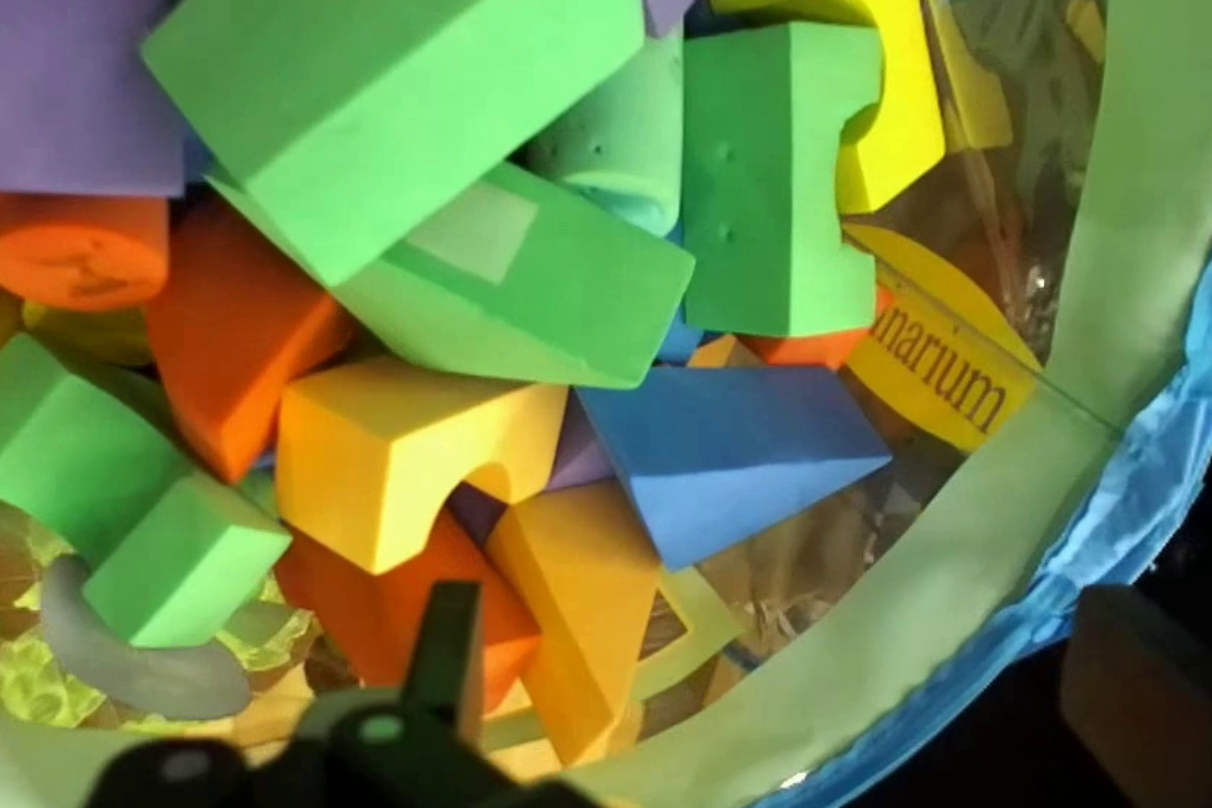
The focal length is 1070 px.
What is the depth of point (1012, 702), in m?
1.041
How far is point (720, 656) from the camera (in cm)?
37.0
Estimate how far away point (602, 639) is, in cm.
33.0
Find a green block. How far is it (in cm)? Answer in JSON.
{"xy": [779, 81], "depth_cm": 26.8}
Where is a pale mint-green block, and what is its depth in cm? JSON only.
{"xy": [526, 292], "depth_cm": 24.4}
